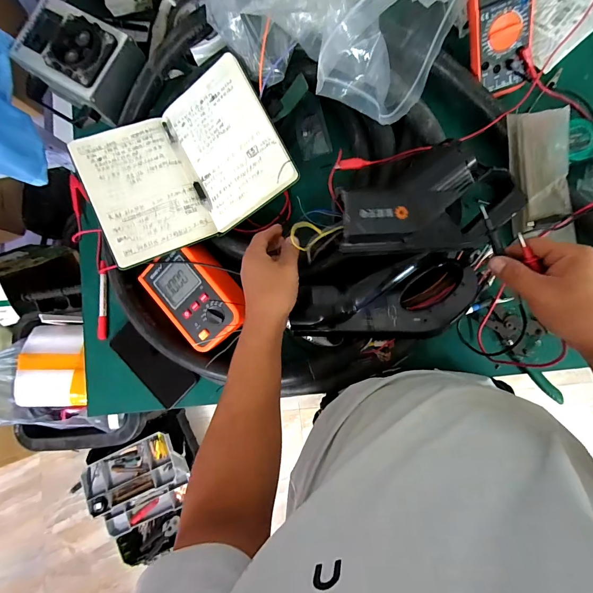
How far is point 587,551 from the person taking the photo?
0.557ft

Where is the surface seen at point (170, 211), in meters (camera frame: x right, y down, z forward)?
(-0.182, -0.122, 0.470)

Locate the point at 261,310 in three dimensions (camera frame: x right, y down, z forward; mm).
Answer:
(-37, 15, 346)

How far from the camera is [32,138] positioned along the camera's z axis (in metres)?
0.581

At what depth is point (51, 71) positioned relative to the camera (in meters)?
0.499

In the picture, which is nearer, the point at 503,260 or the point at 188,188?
the point at 503,260

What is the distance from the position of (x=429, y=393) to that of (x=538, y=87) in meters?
0.504

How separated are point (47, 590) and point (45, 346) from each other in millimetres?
1213

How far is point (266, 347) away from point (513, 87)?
54.3cm

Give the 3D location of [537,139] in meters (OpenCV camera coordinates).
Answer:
(0.339, -0.222, 0.459)

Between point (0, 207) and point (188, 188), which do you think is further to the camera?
point (0, 207)

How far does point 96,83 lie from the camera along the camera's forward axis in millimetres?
496

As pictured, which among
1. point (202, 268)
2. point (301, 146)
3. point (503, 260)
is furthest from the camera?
point (301, 146)

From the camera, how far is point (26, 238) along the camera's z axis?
4.493 feet

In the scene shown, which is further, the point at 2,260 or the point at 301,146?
the point at 2,260

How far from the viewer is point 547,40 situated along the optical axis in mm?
504

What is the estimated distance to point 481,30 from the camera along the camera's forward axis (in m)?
0.461

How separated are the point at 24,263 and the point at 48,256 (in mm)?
77

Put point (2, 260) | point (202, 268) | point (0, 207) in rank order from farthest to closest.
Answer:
point (0, 207) → point (2, 260) → point (202, 268)

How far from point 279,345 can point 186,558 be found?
0.643ft

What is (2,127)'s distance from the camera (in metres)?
0.523

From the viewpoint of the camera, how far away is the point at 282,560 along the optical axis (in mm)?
196

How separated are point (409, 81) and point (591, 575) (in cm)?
54.5
